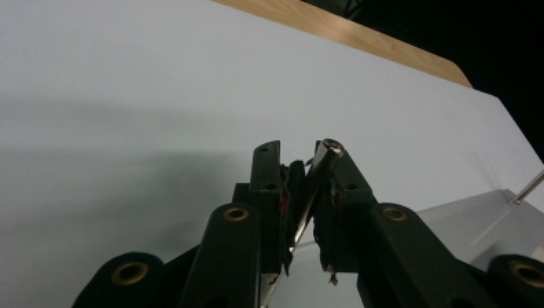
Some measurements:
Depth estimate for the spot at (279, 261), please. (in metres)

approx. 0.079 metres

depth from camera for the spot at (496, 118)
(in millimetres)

approx. 440 millimetres

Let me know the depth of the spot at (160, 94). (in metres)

approx. 0.136 metres

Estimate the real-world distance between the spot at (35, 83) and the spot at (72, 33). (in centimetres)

approx. 3.1 centimetres

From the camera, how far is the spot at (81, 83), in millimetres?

approx. 118 millimetres

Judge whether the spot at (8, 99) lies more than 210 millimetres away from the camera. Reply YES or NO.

NO

